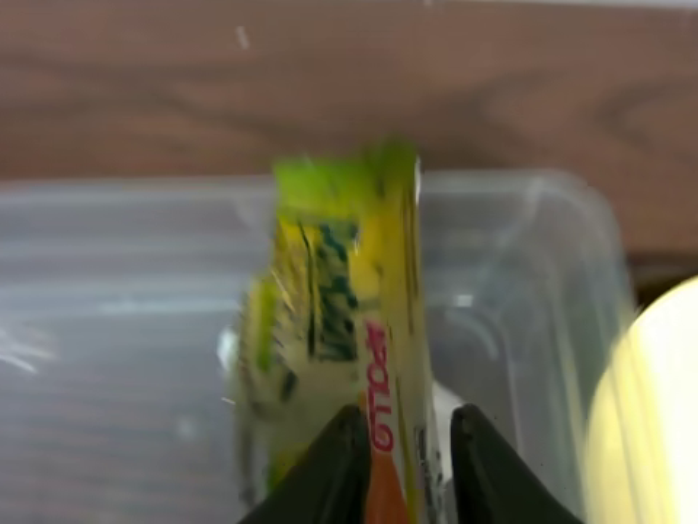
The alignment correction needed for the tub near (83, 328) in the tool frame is 6.3 inches left and 2.3 inches down.
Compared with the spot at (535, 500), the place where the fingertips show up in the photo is higher.
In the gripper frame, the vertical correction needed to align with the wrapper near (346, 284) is 0.8 inches up.
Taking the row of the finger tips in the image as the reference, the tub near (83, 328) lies above it.
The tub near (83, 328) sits 8.2 inches from the gripper's fingertips.
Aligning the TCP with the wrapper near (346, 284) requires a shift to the left.
